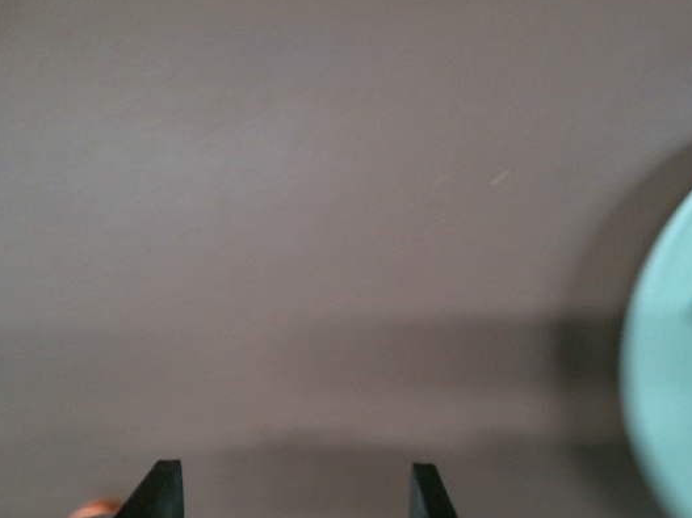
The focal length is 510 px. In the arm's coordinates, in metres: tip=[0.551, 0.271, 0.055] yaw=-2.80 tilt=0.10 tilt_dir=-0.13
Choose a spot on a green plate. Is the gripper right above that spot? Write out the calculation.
Green plate: pixel (684, 359)
Where the gripper would land: (319, 425)
Error right in the image ≈ 0.149 m
Error up in the image ≈ 0.031 m
Image right, in the arm's axes = (cos(yaw), sin(yaw)) = (cos(-2.80), sin(-2.80)) = (-0.942, -0.335)
Image up, in the arm's axes = (-sin(yaw), cos(yaw)) = (0.335, -0.942)
Move = error right · image right + error up · image up = 0.149 · (-0.942, -0.335) + 0.031 · (0.335, -0.942) = (-0.130, -0.079) m
New position = tip + move = (0.551, 0.271) + (-0.130, -0.079) = (0.421, 0.192) m
Distance to move = √((-0.130)² + (-0.079)²) = 0.152 m
Lined up (within 0.02 m)? 0.152 ≥ 0.02, so no
